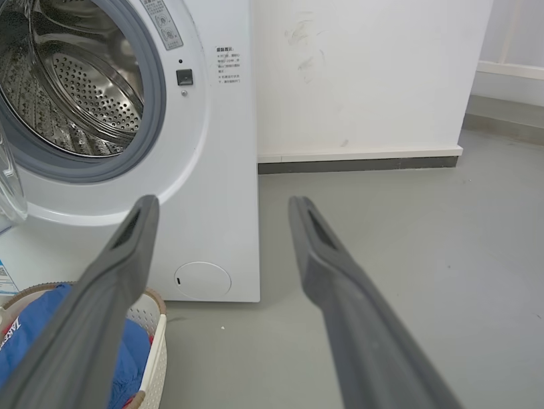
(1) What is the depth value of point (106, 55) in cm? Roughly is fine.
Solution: 75
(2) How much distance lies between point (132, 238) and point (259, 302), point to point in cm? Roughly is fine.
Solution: 68
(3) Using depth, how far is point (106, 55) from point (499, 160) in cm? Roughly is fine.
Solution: 130
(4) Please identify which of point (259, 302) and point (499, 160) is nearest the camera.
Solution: point (259, 302)
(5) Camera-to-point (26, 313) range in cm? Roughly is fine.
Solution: 51
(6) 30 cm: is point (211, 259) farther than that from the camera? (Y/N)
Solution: Y
